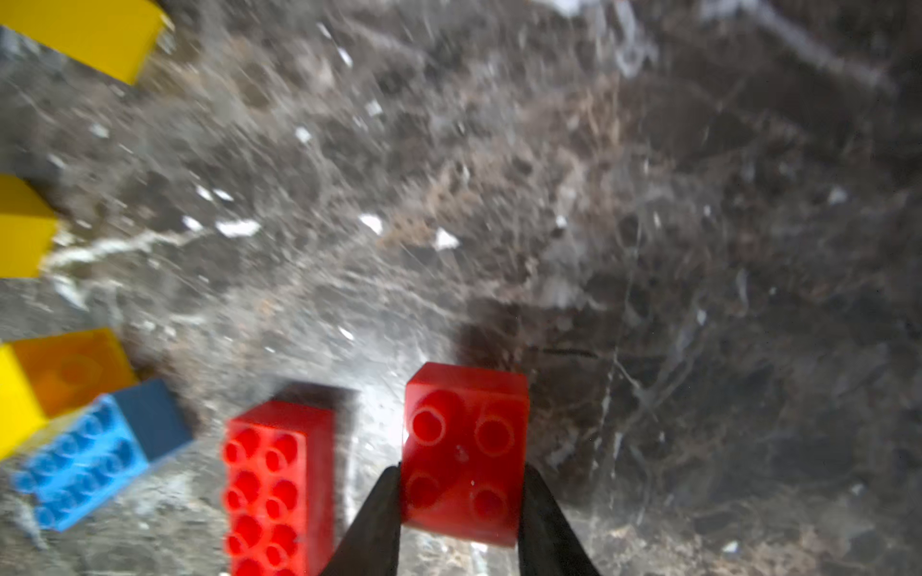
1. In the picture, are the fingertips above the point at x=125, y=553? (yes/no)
yes
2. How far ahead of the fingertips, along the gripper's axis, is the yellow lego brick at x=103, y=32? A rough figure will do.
around 0.08 m
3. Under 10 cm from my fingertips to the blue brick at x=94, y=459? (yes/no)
no
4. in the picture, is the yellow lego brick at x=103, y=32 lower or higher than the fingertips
higher
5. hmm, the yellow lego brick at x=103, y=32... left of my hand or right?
left
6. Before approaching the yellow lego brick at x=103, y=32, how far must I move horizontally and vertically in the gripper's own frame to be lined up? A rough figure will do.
0.13 m left, then 0.12 m up
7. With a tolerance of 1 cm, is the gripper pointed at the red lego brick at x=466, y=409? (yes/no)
no
